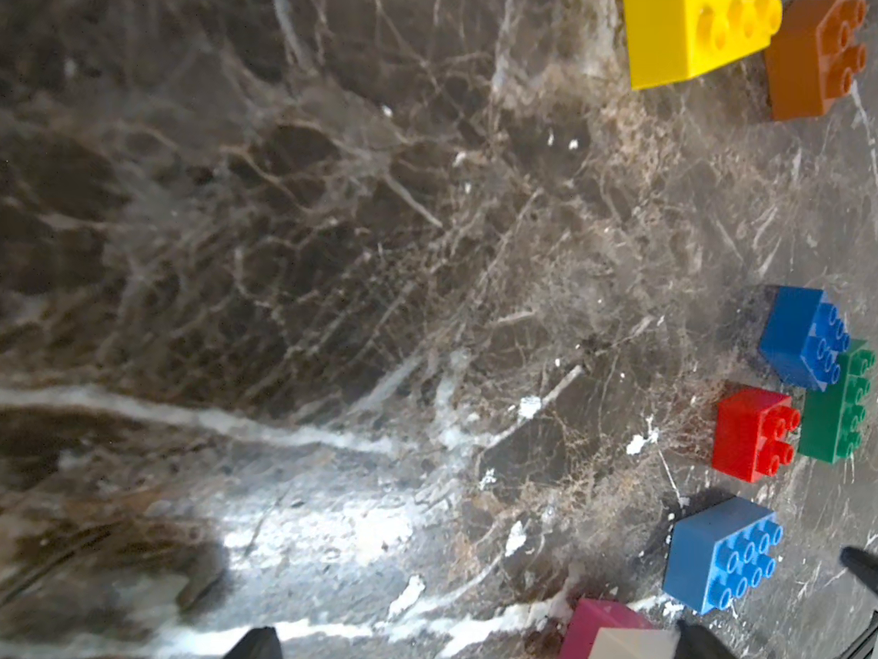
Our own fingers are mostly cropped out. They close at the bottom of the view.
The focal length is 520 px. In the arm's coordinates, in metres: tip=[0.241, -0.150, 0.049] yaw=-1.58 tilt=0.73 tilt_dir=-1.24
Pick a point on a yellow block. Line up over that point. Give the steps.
Yellow block: at (705, 12)
Spot straight below the gripper: (367, 554)
Offset right in the image ≈ 0.095 m
Offset up in the image ≈ 0.123 m
Image right, in the arm's axes = (cos(yaw), sin(yaw)) = (cos(-1.58), sin(-1.58)) = (-0.009, -1.000)
Image up, in the arm's axes = (-sin(yaw), cos(yaw)) = (1.000, -0.009)
Move = offset right · image right + offset up · image up = 0.095 · (-0.009, -1.000) + 0.123 · (1.000, -0.009) = (0.122, -0.096) m
Goal = tip + move = (0.241, -0.150) + (0.122, -0.096) = (0.363, -0.246) m
Length of the move = √(0.122² + (-0.096)²) = 0.155 m
Lined up before moving (within 0.02 m)? 0.155 ≥ 0.02, so no
